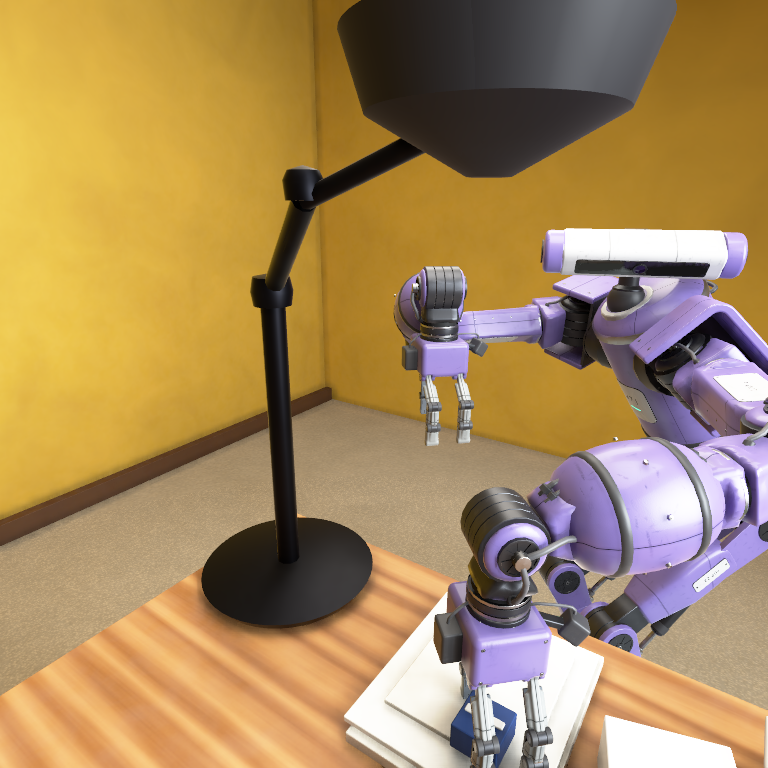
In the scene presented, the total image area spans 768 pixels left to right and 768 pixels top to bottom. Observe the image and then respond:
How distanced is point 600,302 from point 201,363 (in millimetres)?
2353

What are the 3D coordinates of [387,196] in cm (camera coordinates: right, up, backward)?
(2.1, 112.1, -324.2)

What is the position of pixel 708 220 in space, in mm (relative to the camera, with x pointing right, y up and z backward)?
(1418, 714, -2369)

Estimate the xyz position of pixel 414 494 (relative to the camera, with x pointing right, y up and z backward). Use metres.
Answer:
(0.149, -0.541, -2.656)

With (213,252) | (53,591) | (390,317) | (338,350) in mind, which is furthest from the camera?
(338,350)

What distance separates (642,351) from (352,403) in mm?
3008

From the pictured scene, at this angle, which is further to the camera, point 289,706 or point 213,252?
point 213,252

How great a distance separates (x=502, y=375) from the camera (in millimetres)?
3122

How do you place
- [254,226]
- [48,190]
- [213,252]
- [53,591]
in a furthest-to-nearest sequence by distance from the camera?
[254,226], [213,252], [48,190], [53,591]

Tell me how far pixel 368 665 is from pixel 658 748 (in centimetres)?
34.8

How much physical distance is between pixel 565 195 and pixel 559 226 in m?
0.148

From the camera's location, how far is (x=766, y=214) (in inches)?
88.58

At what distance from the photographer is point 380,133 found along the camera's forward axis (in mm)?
3159

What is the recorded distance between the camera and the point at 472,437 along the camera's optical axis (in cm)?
330.1

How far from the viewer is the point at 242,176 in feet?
9.849

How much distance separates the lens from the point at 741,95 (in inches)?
86.44

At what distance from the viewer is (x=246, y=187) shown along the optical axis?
303.8 cm

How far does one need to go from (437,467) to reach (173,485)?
1.365m

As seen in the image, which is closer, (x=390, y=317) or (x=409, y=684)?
(x=409, y=684)

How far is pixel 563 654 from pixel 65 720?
62.0cm

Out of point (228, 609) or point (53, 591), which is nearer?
point (228, 609)

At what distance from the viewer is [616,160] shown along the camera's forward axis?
98.77 inches

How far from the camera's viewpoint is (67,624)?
183.5 centimetres
